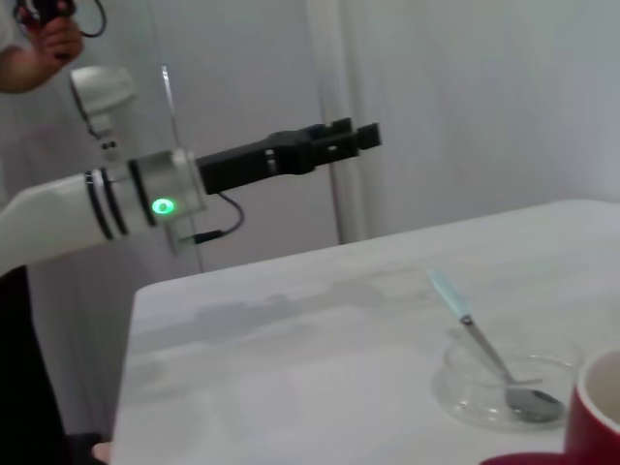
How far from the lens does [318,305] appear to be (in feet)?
1.758

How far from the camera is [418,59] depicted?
1.163 meters

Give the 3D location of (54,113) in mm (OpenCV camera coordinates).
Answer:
(-598, -275, 1354)

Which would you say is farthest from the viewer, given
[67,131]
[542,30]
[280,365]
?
[67,131]

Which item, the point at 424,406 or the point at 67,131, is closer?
the point at 424,406

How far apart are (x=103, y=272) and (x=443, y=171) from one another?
880 mm

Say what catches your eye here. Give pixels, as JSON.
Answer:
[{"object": "saucer", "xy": [504, 388]}, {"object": "red cup", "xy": [596, 412]}]

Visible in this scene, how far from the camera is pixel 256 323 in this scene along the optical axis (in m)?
0.520

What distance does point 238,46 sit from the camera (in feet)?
5.041

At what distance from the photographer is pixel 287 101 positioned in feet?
5.267

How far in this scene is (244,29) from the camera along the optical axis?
1535 millimetres

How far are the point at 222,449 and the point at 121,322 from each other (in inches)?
50.36

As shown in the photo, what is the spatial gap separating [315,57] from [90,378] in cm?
103.6

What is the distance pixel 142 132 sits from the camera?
1.483 metres

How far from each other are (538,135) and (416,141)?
397 mm

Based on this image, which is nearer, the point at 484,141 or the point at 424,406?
the point at 424,406

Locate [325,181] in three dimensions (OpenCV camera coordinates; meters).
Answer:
(0.027, -0.148, 1.652)

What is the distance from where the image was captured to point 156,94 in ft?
4.845
